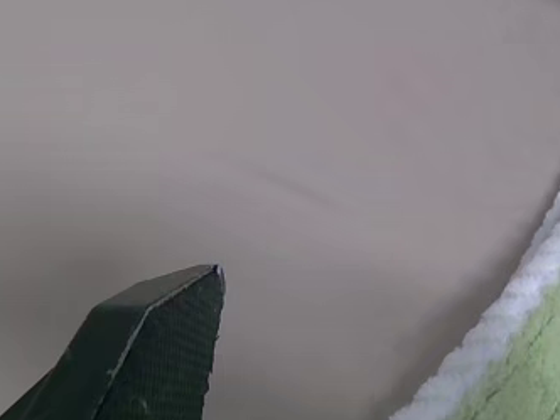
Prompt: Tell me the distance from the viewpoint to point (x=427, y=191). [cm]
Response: 17.1

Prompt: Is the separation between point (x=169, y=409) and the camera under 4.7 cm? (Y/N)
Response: N

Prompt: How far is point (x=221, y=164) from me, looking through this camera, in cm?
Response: 17.3

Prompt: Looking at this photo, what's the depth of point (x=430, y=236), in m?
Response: 0.164

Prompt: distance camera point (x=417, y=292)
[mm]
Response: 156

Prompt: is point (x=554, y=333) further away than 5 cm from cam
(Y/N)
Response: Y

